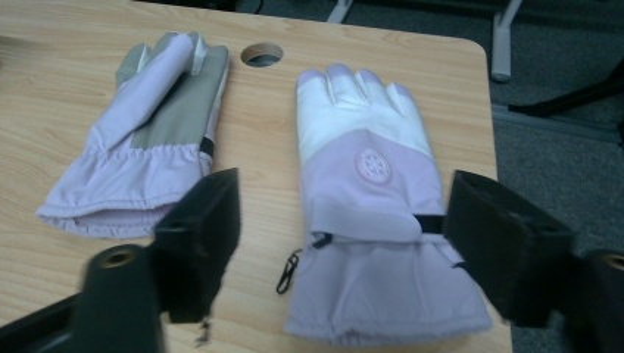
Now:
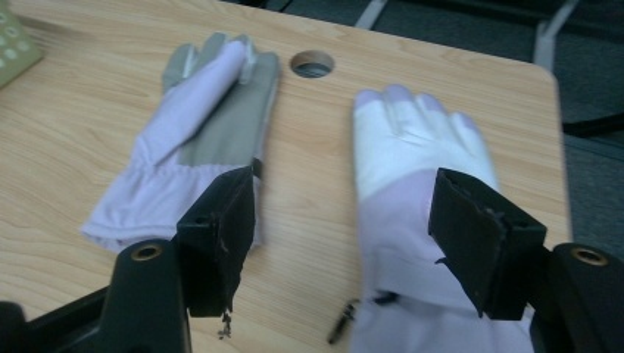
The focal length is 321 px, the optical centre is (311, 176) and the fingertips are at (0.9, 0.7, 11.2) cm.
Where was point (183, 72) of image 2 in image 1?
[136, 69]
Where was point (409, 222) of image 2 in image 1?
[345, 175]
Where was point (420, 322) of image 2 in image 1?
[353, 259]
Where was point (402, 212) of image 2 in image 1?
[337, 167]
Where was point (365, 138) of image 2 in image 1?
[305, 110]
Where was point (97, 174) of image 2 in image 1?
[56, 168]
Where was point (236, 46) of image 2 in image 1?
[182, 38]
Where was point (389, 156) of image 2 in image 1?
[325, 122]
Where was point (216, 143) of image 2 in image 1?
[168, 127]
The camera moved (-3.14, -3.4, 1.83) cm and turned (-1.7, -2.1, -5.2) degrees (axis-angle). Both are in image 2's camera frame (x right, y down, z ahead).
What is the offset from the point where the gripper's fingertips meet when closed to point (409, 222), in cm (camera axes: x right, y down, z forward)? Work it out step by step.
Same point in image 1: (345, 175)
Lens distortion: small
Without the rotation = (345, 175) rotated by (1.7, 2.1, 5.2) degrees = (357, 169)
Parallax in y = 169 − 222 = -53 px
Pixels from centre = 169 − 176 = -7 px
Depth = (focal length × move down − pixels from centre × move ahead) / parallax = (321 × (-3.4) − (-7) × 1.83) / (-53) = (-1091.4 − (-12.81)) / (-53) = -1078.59 / (-53) = 20.4 cm
Right of the camera = (x − centre x) × depth / focal length = (409 − 311) × 20.4 / 321 = 6.2 cm
Down from the camera = (y − centre y) × depth / focal length = (222 − 176) × 20.4 / 321 = 2.9 cm
Offset = (right, down, depth) − fingertips = (6.2, 2.9, 20.4) − (0.9, 0.7, 11.2) = (5.3, 2.2, 9.2) cm
Between the fingers? no
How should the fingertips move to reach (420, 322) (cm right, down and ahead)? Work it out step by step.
Same point in image 1: (353, 259)
Lens distortion: small
Without the rotation = (353, 259) rotated by (1.7, 2.1, 5.2) degrees = (357, 253)
Parallax in y = 253 − 322 = -69 px
Pixels from centre = 253 − 176 = 77 px
Depth = (focal length × move down − pixels from centre × move ahead) / parallax = (321 × (-3.4) − 77 × 1.83) / (-69) = (-1091.4 − 140.91) / (-69) = -1232.31 / (-69) = 17.9 cm
Right of the camera = (x − centre x) × depth / focal length = (420 − 311) × 17.9 / 321 = 6.1 cm
Down from the camera = (y − centre y) × depth / focal length = (322 − 176) × 17.9 / 321 = 8.1 cm
Offset = (right, down, depth) − fingertips = (6.1, 8.1, 17.9) − (0.9, 0.7, 11.2) = (5.2, 7.4, 6.7) cm
Between the fingers? no
